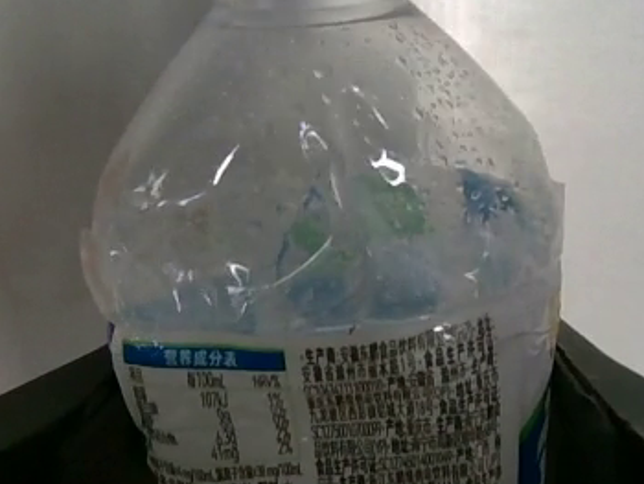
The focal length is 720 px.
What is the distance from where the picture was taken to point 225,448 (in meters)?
0.086

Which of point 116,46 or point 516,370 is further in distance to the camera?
point 116,46

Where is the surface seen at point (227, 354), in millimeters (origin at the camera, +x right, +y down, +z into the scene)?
(-10, 12, 82)

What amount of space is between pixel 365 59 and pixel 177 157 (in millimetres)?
27

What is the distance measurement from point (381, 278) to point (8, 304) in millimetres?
130

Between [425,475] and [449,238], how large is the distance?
2.7cm

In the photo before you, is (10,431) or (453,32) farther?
(453,32)

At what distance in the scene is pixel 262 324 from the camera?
0.268 feet

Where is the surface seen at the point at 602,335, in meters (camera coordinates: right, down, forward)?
(0.078, 0.026, 0.194)

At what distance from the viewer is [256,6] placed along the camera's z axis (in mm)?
96

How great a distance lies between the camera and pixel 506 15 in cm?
16.3

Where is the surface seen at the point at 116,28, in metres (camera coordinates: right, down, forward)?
(-0.044, -0.046, 0.160)

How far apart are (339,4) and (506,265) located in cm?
4.1

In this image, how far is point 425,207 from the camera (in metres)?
0.084

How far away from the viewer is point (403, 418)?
8.1 cm

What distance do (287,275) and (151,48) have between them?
9.8 centimetres

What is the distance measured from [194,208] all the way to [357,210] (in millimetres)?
20

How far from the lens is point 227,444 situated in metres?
0.091

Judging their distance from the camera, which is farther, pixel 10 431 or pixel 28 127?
pixel 28 127

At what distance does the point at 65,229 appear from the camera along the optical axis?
175 mm

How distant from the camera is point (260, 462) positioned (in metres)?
0.084
